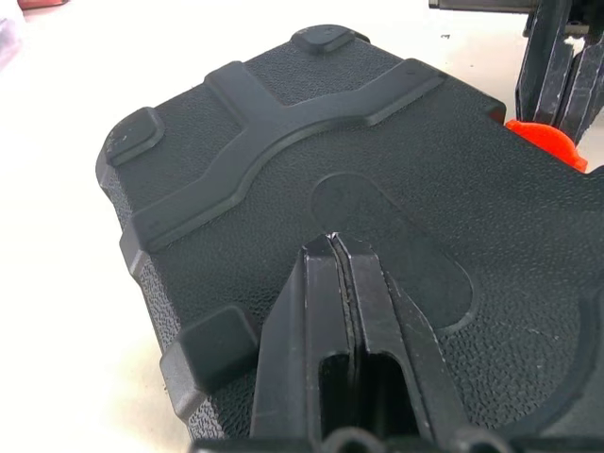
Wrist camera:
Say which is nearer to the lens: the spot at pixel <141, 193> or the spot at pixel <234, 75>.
the spot at pixel <141, 193>

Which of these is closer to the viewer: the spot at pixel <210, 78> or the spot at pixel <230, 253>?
the spot at pixel <230, 253>

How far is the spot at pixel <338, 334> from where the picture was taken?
2.4 inches

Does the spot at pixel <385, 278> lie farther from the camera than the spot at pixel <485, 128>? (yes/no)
no

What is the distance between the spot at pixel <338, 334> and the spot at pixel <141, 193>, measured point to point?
4.2 inches

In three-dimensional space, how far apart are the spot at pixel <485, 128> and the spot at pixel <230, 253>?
3.7 inches

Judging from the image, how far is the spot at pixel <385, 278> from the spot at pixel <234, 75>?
5.2 inches

